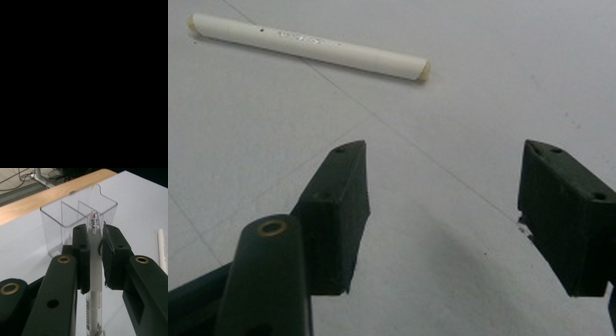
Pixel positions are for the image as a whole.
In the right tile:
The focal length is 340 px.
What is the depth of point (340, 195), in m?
0.07
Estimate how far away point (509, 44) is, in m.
0.22
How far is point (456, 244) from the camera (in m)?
0.14
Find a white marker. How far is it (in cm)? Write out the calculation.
Location: (309, 46)
Opposite edges: (189, 23), (429, 71)
Size in pixels = sqrt((429 - 189)**2 + (71 - 23)**2) = 245 px
Physical size ~ 14.5 cm
Distance from the camera = focal length * physical size / size in pixels = 340 * 14.5 / 245 = 20.1 cm
